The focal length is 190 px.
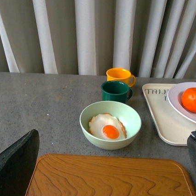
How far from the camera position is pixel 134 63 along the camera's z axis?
70.0 centimetres

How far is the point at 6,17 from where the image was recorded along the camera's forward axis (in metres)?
0.572

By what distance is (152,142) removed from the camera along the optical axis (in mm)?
416

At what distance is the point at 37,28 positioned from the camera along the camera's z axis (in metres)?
0.639

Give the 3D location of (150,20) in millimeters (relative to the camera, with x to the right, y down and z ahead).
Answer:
(164, -241, 577)

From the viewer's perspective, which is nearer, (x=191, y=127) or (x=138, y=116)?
(x=138, y=116)

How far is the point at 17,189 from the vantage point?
0.079 m

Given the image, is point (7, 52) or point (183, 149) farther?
point (7, 52)

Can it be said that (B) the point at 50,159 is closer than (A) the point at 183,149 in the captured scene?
Yes

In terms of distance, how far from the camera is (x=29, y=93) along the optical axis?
58.2 centimetres

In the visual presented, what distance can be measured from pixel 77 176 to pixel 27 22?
1.774 feet

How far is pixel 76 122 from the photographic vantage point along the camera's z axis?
46.6 cm

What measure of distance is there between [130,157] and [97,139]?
83 millimetres

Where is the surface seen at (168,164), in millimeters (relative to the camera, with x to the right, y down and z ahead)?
(136, 128, 355)

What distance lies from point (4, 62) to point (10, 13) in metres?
0.216

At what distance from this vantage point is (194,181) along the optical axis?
337 mm

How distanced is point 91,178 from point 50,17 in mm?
481
